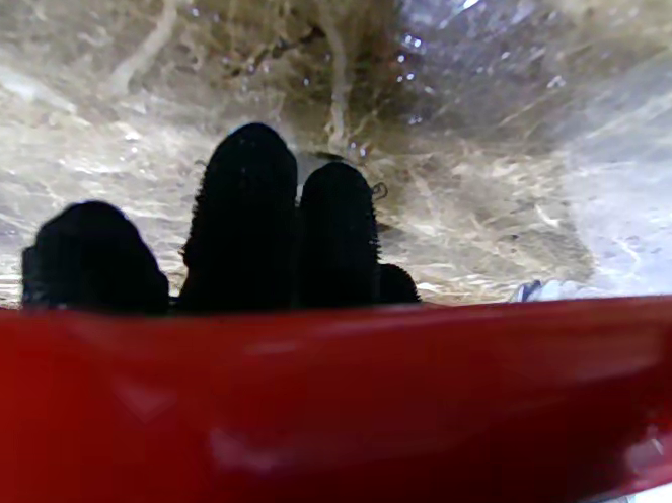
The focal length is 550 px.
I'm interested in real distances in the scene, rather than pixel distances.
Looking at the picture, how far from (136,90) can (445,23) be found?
0.177 feet

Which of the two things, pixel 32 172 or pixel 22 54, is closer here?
pixel 22 54

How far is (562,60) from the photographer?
0.309 ft

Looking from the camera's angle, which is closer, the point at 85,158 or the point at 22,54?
the point at 22,54

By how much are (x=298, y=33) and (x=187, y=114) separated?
29 millimetres

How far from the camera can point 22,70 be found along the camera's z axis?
0.298 ft

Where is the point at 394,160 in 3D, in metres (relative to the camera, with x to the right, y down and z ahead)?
(0.013, -0.020, 0.122)

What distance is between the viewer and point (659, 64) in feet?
0.314

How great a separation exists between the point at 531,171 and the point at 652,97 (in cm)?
2.9

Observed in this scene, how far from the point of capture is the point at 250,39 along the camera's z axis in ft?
0.284

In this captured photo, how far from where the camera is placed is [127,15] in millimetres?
81

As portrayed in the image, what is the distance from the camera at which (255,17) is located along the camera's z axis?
8.3cm

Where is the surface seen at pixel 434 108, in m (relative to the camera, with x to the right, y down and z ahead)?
(0.019, -0.027, 0.105)

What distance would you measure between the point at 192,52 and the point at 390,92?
0.116 ft

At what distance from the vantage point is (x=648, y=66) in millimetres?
96

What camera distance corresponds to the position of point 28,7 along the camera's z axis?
79 millimetres

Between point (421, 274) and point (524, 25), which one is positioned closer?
point (524, 25)

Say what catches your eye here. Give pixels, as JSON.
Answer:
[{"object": "red handle", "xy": [258, 428]}]
